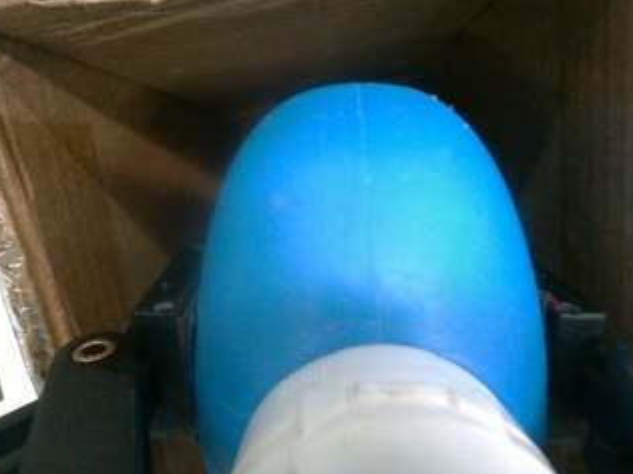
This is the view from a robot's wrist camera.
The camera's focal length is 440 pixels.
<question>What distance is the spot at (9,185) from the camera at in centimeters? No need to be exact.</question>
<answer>6</answer>
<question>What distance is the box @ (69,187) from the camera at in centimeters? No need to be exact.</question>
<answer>8</answer>
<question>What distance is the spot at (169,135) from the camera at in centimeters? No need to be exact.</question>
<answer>13</answer>
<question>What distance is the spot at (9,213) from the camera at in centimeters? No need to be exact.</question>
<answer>6</answer>
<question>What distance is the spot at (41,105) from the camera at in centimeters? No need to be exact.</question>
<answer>7</answer>
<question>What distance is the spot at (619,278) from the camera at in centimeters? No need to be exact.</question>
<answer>6</answer>
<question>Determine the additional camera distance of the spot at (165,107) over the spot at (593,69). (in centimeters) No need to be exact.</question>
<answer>5</answer>
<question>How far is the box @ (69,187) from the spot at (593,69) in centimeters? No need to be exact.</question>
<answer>9</answer>
